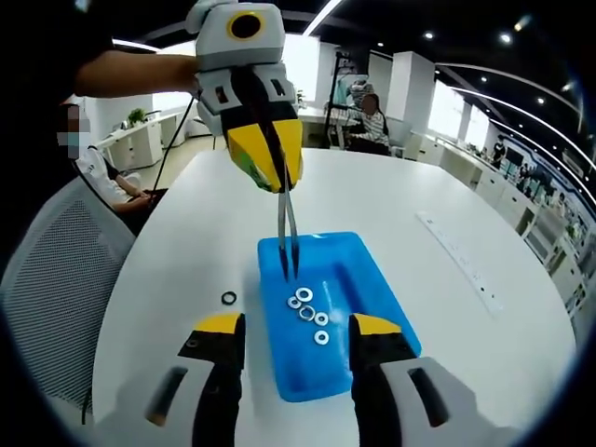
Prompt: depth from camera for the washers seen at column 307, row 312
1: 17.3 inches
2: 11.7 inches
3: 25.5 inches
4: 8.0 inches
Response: 4

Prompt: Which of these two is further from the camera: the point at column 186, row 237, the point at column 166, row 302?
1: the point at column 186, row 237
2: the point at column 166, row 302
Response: 1

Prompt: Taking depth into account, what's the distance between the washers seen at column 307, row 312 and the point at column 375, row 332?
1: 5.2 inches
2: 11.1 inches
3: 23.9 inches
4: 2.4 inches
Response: 1

